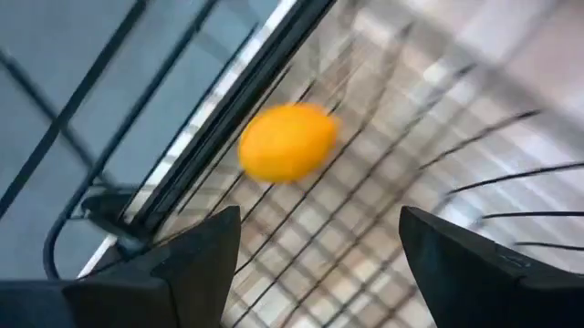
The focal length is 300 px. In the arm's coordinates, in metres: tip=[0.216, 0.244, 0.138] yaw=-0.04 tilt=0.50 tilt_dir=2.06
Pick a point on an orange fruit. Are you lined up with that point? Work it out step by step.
Orange fruit: at (288, 136)
Going straight down, the gripper lands at: (353, 202)
Error right in the picture ~ -0.037 m
Error up in the picture ~ 0.048 m
Picture right, in the arm's axes = (cos(yaw), sin(yaw)) = (cos(-0.04), sin(-0.04)) = (0.999, -0.040)
Picture up, in the arm's axes = (-sin(yaw), cos(yaw)) = (0.040, 0.999)
Move = error right * picture right + error up * picture up = -0.037 * (0.999, -0.040) + 0.048 * (0.040, 0.999) = (-0.035, 0.049) m
Target = tip + move = (0.216, 0.244) + (-0.035, 0.049) = (0.181, 0.293) m
Length of the move = sqrt((-0.035)**2 + 0.049**2) = 0.060 m
Lined up (within 0.02 m)? 0.060 >= 0.02, so no
